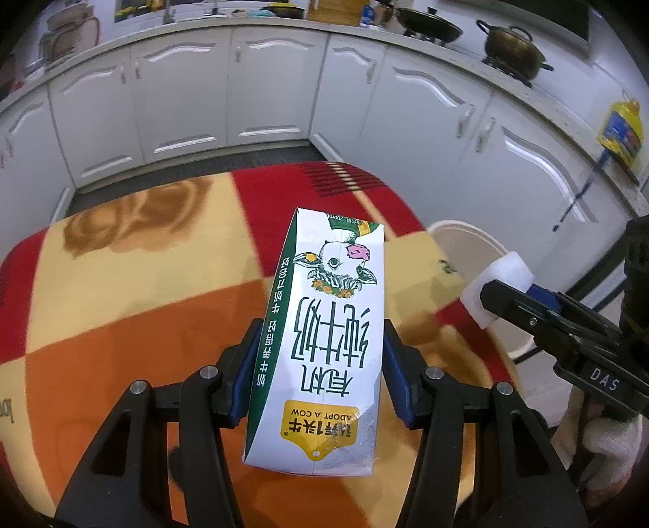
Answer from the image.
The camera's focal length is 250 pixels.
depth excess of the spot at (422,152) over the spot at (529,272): 54.7 centimetres.
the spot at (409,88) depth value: 62.3 centimetres.
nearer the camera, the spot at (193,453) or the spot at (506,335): The spot at (193,453).
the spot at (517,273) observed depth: 13.3 centimetres.
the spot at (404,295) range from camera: 20.5 centimetres.
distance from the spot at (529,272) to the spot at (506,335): 31.3 centimetres.
